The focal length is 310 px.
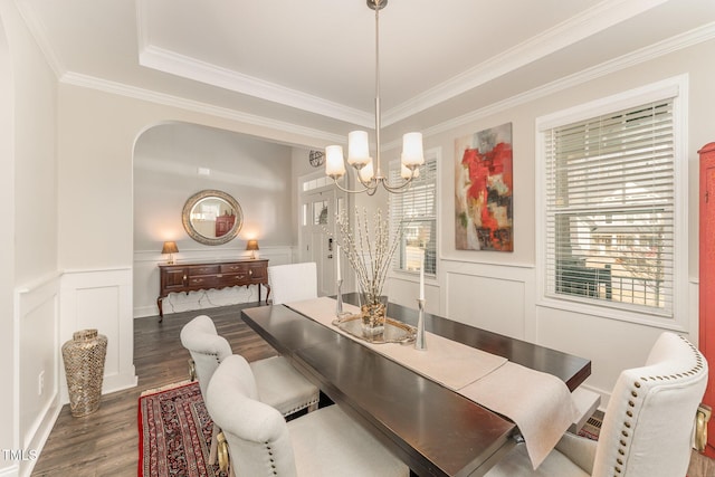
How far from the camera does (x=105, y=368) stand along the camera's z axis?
8.23ft

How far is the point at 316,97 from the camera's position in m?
3.13

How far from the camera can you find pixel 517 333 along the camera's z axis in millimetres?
2766

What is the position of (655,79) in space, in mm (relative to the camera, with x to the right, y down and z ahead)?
(1971, -1050, 2033)

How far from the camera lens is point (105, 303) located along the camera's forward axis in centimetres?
253

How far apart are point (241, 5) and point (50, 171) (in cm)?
178

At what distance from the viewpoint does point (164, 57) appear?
235cm

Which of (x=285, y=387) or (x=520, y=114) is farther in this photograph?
(x=520, y=114)

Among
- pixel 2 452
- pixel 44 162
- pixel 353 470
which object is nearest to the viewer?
pixel 353 470

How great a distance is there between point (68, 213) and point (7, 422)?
1.49 m

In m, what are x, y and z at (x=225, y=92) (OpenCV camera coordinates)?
(-1.17, -1.29, 2.71)

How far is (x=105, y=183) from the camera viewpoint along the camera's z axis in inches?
98.7

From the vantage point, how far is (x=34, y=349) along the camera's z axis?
184cm

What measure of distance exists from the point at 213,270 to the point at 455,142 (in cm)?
400

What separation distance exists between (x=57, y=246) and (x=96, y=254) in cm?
24

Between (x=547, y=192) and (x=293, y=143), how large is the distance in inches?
104

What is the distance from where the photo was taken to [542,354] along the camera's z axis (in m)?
1.47

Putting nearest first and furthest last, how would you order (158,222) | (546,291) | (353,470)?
(353,470) < (546,291) < (158,222)

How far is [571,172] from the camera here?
2459mm

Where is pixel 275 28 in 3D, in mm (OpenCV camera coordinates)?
(-564, -1443, 2109)

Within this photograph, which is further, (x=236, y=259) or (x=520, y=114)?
(x=236, y=259)

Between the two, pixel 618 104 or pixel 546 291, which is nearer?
pixel 618 104

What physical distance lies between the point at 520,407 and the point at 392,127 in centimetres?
318
